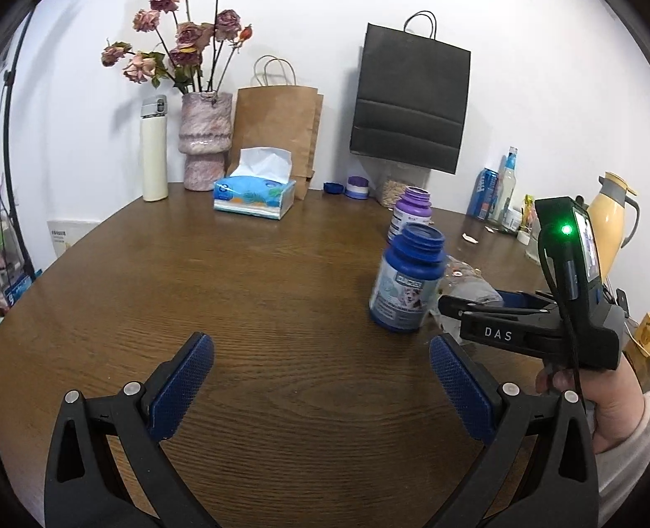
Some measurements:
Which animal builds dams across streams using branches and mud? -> The beaver
distance from camera to the tissue box at x=254, y=193? (in centimetres) -> 41.4
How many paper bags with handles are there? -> There are two paper bags with handles.
Quick one: depth of the blue bottle at x=407, y=278? (in centimetres) -> 20.8
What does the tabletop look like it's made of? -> Dark brown wood
the depth at the brown paper bag at x=276, y=133? (in centimetres) -> 51.0
Camera-to-white flask at x=153, y=148 range? (in centimetres) -> 40.1
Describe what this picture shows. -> A gripper's two jaws reach over a dark brown table holding blue and purple bottles, a tissue box, paper bags and a vase of flowers, while a hand holds another black device on the right.
